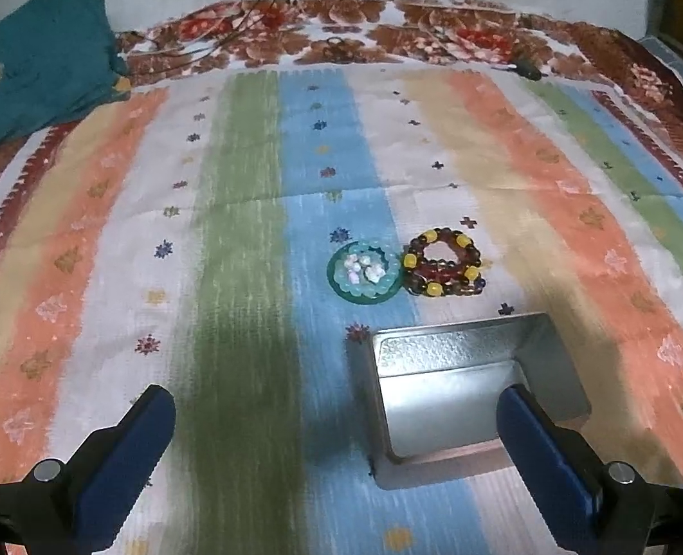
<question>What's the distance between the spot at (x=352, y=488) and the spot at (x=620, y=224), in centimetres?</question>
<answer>47.2 centimetres</answer>
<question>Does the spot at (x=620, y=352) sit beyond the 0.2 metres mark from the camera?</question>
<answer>Yes</answer>
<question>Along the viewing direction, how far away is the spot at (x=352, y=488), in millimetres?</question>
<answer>246 millimetres</answer>
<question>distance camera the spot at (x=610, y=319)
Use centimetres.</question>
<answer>34.2 centimetres</answer>
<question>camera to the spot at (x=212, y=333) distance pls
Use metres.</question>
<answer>0.326 metres</answer>
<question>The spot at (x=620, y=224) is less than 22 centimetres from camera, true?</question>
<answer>No</answer>
